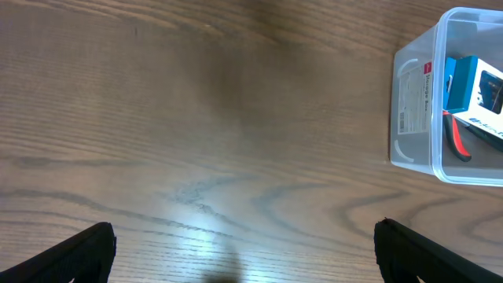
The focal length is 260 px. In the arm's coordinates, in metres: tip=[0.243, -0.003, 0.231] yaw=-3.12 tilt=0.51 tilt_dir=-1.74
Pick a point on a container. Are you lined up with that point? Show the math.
Container: pixel (465, 34)
Going straight down, the gripper lands at: (232, 175)
Offset right in the image ≈ 0.280 m
Offset up in the image ≈ 0.175 m
Image right, in the arm's axes = (cos(yaw), sin(yaw)) = (cos(-3.12), sin(-3.12)) = (-1.000, -0.022)
Image up, in the arm's axes = (-sin(yaw), cos(yaw)) = (0.022, -1.000)
Move = offset right × image right + offset up × image up = 0.280 × (-1.000, -0.022) + 0.175 × (0.022, -1.000) = (-0.276, -0.181) m
Target = tip + move = (0.243, -0.003) + (-0.276, -0.181) = (-0.033, -0.184) m
Length of the move = √((-0.276)² + (-0.181)²) = 0.330 m
Lined up (within 0.02 m)? 0.330 ≥ 0.02, so no
